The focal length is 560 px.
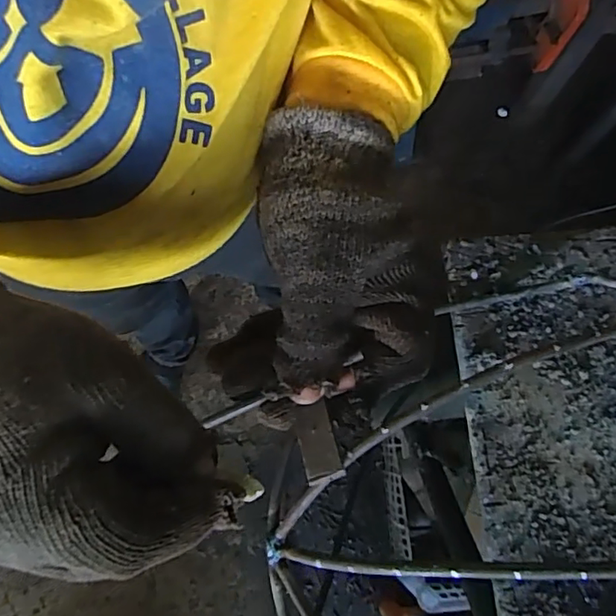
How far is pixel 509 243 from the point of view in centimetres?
31.8

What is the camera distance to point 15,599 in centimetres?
106.0

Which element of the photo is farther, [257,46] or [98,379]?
[257,46]

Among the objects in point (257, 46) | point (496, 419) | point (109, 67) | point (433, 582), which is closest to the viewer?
point (109, 67)

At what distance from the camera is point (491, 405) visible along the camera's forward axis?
0.302 m

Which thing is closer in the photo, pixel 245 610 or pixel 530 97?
pixel 245 610

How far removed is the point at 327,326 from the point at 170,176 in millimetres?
102

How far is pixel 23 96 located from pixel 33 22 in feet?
0.087

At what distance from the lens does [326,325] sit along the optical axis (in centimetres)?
23.6

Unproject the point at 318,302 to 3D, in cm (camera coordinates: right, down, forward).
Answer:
(0.4, -0.3, 23.3)

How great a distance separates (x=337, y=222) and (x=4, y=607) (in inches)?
46.20

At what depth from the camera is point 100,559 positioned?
0.182 metres

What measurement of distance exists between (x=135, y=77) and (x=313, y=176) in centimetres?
8.4

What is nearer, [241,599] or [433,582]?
[433,582]

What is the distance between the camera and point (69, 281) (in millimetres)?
313

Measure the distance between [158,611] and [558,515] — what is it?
100.5cm

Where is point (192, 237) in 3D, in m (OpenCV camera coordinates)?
(-0.065, -0.040, 0.313)

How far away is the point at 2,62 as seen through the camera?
20.2 cm

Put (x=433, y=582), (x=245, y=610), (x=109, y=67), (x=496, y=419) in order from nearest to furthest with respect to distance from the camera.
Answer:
(x=109, y=67) → (x=496, y=419) → (x=433, y=582) → (x=245, y=610)

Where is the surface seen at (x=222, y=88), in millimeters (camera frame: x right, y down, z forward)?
(-38, -98, 246)

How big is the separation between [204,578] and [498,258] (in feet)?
3.253

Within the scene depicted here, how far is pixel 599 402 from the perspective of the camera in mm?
306

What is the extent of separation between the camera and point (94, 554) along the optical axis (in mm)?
181
